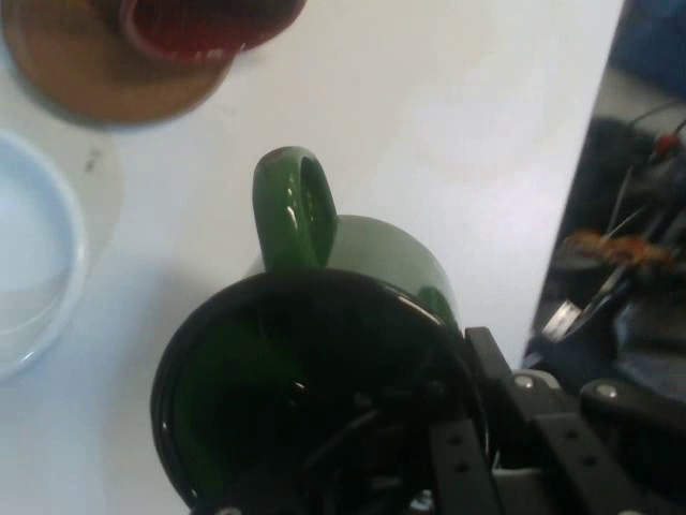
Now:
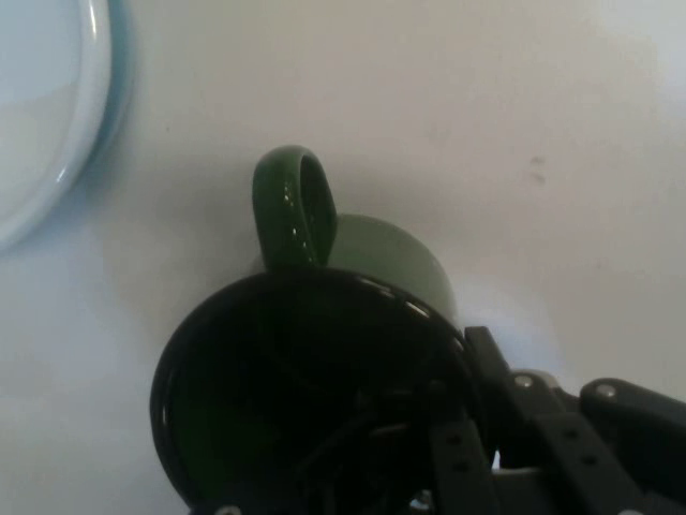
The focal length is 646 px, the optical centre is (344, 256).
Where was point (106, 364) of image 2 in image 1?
[17, 465]
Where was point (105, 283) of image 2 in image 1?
[31, 408]
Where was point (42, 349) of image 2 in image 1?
out of view
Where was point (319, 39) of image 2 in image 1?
[204, 279]
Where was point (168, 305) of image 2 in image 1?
[72, 427]
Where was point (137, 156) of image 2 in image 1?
[76, 328]
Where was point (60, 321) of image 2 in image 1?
out of view
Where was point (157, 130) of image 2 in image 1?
[93, 315]
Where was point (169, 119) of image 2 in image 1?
[103, 309]
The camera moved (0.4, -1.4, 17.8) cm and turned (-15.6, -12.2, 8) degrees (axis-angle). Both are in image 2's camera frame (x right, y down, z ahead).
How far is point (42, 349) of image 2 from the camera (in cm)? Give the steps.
Match in image 1: out of view, so can't triangulate
Estimated depth ≈ 27.5 cm
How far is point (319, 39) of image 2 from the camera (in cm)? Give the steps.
Match in image 1: (204, 279)
Lens distortion: small
Corrected for the turn = (204, 279) rotated by (15.6, 12.2, -8) degrees = (335, 112)
Parallax in y = 112 - 39 = 73 px
Pixels from centre = 112 - 256 = -144 px
Depth = (focal length · move down - pixels from centre · move ahead) / parallax = (646 · (-1.4) - (-144) · 17.8) / 73 = (-904.4 - (-2563.2)) / 73 = 1658.8 / 73 = 22.7 cm
